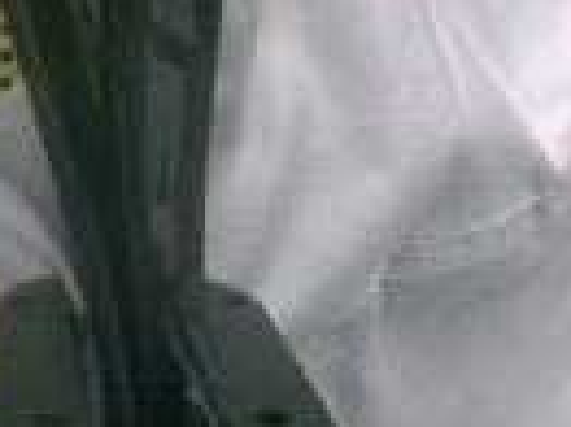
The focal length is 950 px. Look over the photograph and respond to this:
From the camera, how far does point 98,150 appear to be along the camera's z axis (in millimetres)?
98

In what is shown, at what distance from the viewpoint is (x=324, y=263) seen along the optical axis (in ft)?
0.517

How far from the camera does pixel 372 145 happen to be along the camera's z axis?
0.528 ft

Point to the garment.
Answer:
[507,215]

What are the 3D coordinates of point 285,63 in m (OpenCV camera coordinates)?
(-0.001, -0.023, 0.155)

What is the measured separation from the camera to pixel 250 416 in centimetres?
8.0

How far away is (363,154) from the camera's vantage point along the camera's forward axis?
0.160 metres

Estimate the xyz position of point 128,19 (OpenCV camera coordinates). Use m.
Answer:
(-0.016, -0.020, 0.100)

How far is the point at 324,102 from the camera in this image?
158mm

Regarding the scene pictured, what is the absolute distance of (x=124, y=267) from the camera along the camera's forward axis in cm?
9.7

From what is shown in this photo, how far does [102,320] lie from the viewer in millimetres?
96
